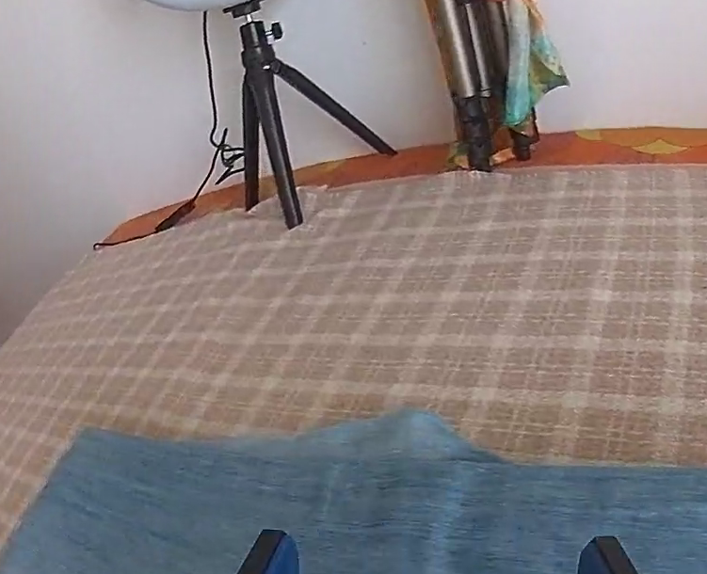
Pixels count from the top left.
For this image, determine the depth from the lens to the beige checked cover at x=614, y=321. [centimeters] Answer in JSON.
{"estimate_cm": 29.1}

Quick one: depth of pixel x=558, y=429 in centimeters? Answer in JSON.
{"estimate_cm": 25.1}

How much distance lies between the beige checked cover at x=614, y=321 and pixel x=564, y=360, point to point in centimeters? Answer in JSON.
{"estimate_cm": 3.9}

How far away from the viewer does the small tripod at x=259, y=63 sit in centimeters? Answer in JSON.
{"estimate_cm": 51.3}

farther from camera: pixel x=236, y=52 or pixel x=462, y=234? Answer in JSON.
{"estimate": "pixel x=236, y=52"}

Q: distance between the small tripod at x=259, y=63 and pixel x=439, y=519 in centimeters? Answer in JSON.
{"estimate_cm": 44.6}

